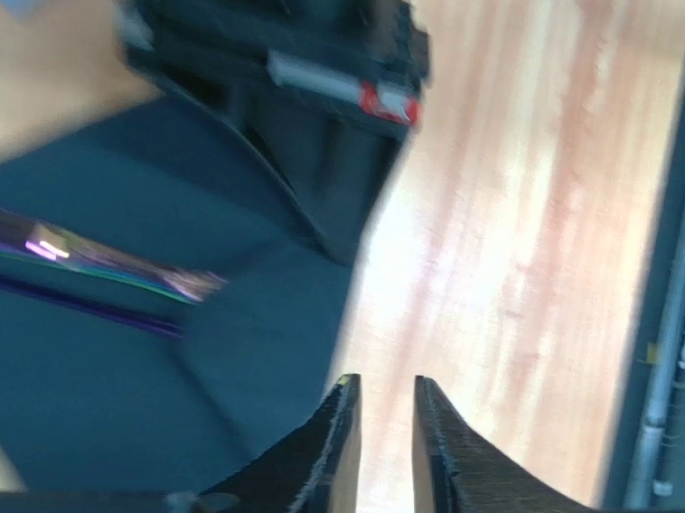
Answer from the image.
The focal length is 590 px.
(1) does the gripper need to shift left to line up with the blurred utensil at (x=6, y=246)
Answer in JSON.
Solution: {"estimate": true}
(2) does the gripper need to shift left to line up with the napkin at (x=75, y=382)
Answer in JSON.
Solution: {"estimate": true}
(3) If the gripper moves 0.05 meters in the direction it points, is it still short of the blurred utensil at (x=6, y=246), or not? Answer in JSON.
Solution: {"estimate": true}
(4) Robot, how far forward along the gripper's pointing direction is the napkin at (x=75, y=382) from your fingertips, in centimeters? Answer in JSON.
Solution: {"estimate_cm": 5.2}
